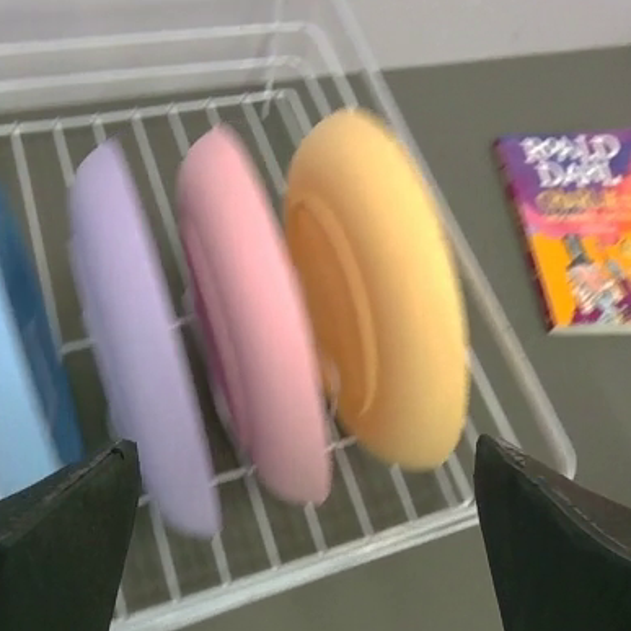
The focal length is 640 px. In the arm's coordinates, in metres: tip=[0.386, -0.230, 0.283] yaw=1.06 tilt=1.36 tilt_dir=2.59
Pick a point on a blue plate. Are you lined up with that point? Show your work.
Blue plate: pixel (7, 377)
Going straight down, the gripper lands at: (225, 606)
Error right in the picture ≈ -0.094 m
Error up in the picture ≈ 0.048 m
Picture right, in the arm's axes = (cos(yaw), sin(yaw)) = (cos(1.06), sin(1.06)) = (0.489, 0.872)
Picture up, in the arm's axes = (-sin(yaw), cos(yaw)) = (-0.872, 0.489)
Move = error right × picture right + error up × picture up = -0.094 × (0.489, 0.872) + 0.048 × (-0.872, 0.489) = (-0.088, -0.058) m
Goal = tip + move = (0.386, -0.230) + (-0.088, -0.058) = (0.298, -0.288) m
Length of the move = √((-0.088)² + (-0.058)²) = 0.105 m
Lined up (within 0.02 m)? 0.105 ≥ 0.02, so no
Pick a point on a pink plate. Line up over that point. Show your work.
Pink plate: pixel (261, 357)
Going straight down, the gripper lands at: (225, 606)
Error right in the picture ≈ -0.003 m
Error up in the picture ≈ 0.069 m
Picture right, in the arm's axes = (cos(yaw), sin(yaw)) = (cos(1.06), sin(1.06)) = (0.489, 0.872)
Picture up, in the arm's axes = (-sin(yaw), cos(yaw)) = (-0.872, 0.489)
Move = error right × picture right + error up × picture up = -0.003 × (0.489, 0.872) + 0.069 × (-0.872, 0.489) = (-0.062, 0.031) m
Goal = tip + move = (0.386, -0.230) + (-0.062, 0.031) = (0.324, -0.199) m
Length of the move = √((-0.062)² + 0.031²) = 0.069 m
Lined up before moving (within 0.02 m)? 0.069 ≥ 0.02, so no
